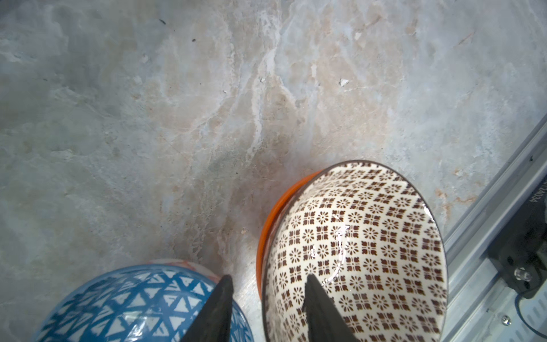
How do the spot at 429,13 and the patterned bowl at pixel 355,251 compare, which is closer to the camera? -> patterned bowl at pixel 355,251
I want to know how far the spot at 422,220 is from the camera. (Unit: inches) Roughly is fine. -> 5
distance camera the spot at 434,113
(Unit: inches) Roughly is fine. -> 8
